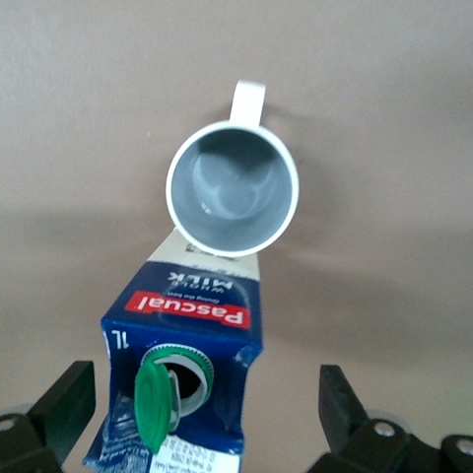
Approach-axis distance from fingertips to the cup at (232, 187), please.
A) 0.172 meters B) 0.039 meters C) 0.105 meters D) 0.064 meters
A) 0.172 meters

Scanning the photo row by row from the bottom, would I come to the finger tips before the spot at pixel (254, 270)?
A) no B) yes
B) yes

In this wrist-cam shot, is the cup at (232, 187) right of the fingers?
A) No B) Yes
B) Yes

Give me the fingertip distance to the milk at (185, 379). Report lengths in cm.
1.4 centimeters

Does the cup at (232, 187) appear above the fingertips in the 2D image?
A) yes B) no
A) yes

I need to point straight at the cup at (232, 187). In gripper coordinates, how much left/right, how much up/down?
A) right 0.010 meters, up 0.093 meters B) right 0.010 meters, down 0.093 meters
A) right 0.010 meters, up 0.093 meters

